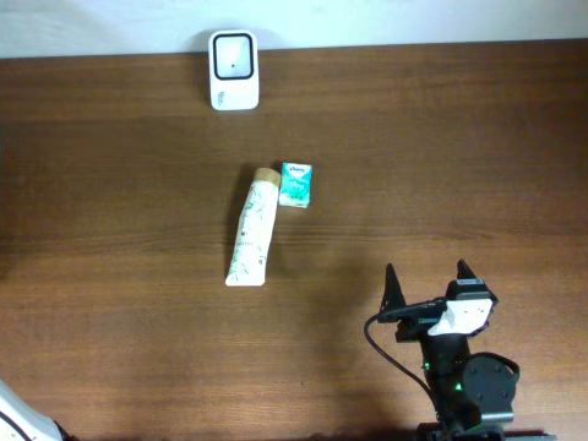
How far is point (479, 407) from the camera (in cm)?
58.8
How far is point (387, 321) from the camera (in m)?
0.737
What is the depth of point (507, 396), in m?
0.592
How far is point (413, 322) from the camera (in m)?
0.699
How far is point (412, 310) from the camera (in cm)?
70.5
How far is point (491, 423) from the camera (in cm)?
60.1
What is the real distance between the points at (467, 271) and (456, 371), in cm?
17.4
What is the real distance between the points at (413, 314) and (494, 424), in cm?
15.2
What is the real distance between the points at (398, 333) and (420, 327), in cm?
4.5
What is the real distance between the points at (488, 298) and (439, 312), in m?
0.070
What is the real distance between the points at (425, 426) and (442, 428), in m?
0.058
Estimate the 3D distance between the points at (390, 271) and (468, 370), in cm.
18.3
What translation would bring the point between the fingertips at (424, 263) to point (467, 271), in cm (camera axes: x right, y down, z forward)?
5.0, 0.8, -2.2
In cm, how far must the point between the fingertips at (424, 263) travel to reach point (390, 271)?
5.6
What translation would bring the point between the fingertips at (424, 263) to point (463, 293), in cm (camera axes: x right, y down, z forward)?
5.2, 4.0, -0.6
